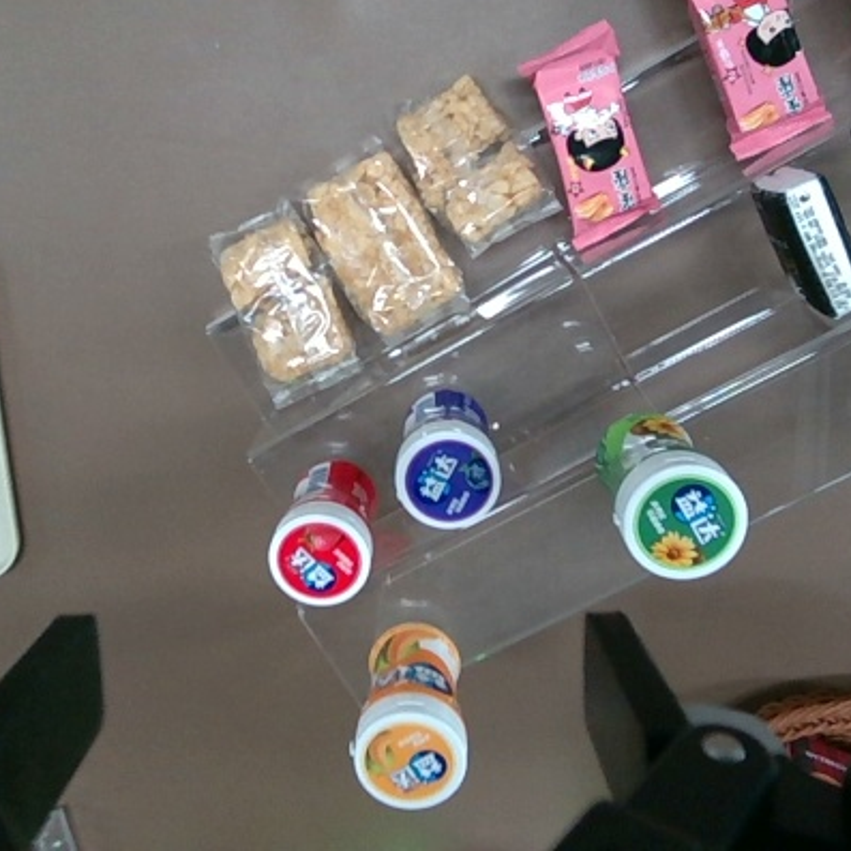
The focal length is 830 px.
To tow the green gum over to the blue-lidded bottle seen at (449,468), which way should the robot drag it, left or right? Left
From the camera's view, the space between the blue-lidded bottle seen at (449,468) and the green gum lies on which side of the blue-lidded bottle seen at (449,468), right or left? Right
